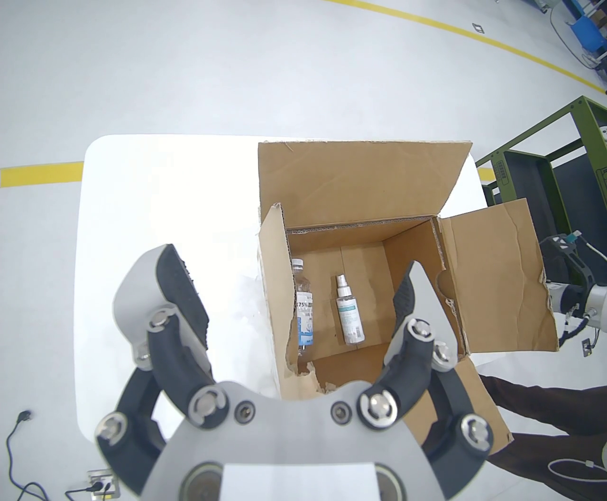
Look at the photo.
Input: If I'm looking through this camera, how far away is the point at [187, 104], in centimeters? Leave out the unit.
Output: 117.4
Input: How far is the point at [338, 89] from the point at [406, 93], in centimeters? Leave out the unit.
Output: 53.3
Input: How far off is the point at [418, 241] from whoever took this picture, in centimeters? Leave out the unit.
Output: 41.9
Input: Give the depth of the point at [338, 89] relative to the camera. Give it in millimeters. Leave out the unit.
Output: 1418
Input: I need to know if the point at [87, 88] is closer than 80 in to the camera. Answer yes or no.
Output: Yes.
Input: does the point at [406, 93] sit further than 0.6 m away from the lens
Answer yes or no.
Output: Yes.
